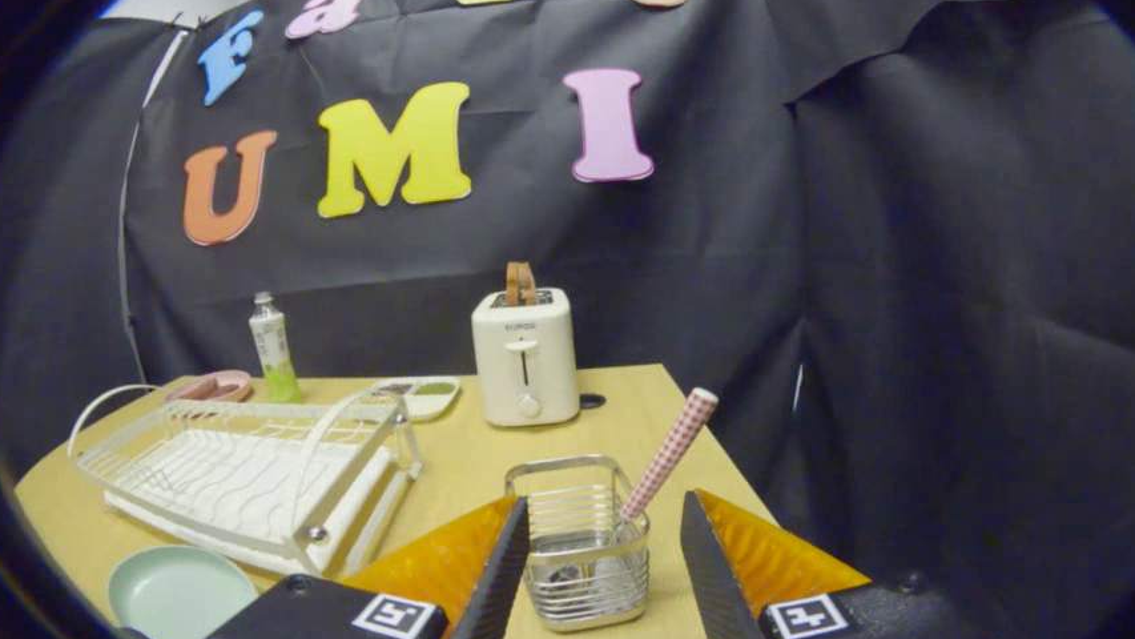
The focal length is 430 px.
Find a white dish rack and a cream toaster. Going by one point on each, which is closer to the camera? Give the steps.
White dish rack: at (264, 479), depth ≈ 32.0 cm
Cream toaster: at (524, 333), depth ≈ 49.7 cm
Depths: 32.0 < 49.7
Answer: white dish rack
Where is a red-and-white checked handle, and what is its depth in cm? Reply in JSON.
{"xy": [701, 404], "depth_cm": 19.7}
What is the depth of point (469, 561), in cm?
9.8
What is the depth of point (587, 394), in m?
0.641
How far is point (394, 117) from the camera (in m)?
0.696
